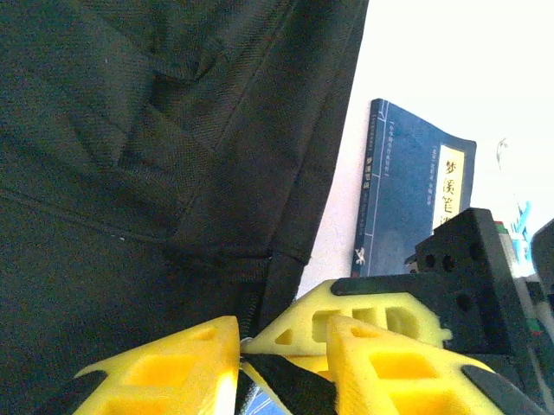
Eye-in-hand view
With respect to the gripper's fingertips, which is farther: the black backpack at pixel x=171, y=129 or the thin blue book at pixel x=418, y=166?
The thin blue book.
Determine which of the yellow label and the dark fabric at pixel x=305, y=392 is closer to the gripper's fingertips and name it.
The dark fabric.
